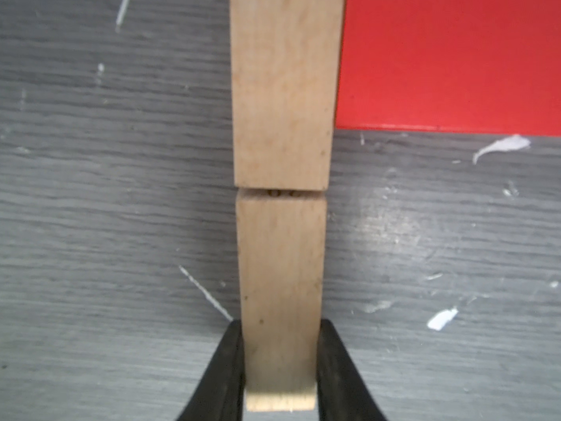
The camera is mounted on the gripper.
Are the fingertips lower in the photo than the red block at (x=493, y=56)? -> yes
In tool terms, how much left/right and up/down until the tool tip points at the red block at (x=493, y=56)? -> right: 4.9 centimetres and up: 8.6 centimetres
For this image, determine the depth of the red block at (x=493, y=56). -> 5.9 centimetres
